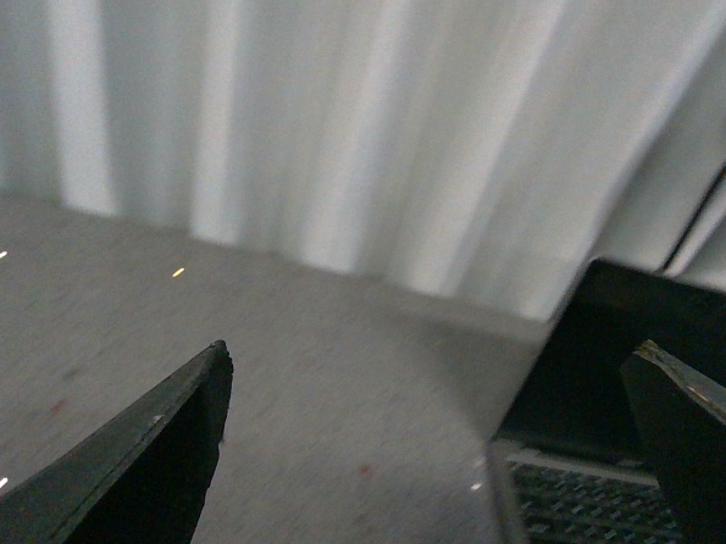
**Question:** How far from the camera would you say the keyboard seen at column 574, row 508 is?
A) 73.9 centimeters
B) 24.9 centimeters
C) 42.9 centimeters
**Answer:** C)

**Question:** Gripper-to-keyboard seen at column 574, row 508 alignment offset, please.
A) left 15.9 centimeters / down 33.7 centimeters
B) right 15.9 centimeters / down 33.7 centimeters
C) left 15.9 centimeters / up 33.7 centimeters
D) right 15.9 centimeters / up 33.7 centimeters
**Answer:** B)

**Question:** What is the two-direction offset between the gripper axis and the laptop seen at column 574, row 479?
A) left 17.1 centimeters / down 34.2 centimeters
B) right 17.1 centimeters / down 34.2 centimeters
C) right 17.1 centimeters / up 34.2 centimeters
D) left 17.1 centimeters / up 34.2 centimeters
**Answer:** B)

